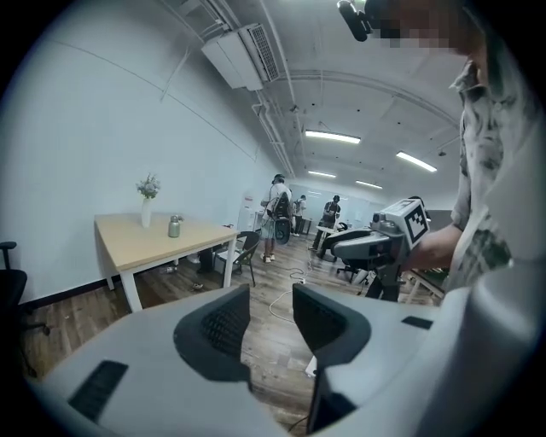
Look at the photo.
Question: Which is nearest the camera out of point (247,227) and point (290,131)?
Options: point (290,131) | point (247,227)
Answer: point (247,227)

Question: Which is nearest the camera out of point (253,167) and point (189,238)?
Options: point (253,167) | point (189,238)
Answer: point (189,238)

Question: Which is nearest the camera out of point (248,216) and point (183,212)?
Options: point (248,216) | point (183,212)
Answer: point (183,212)

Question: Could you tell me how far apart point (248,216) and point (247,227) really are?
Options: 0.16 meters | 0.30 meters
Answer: 0.30 meters

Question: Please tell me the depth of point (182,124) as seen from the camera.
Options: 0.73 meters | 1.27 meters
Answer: 1.27 meters

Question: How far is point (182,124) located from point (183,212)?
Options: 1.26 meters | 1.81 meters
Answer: 1.26 meters

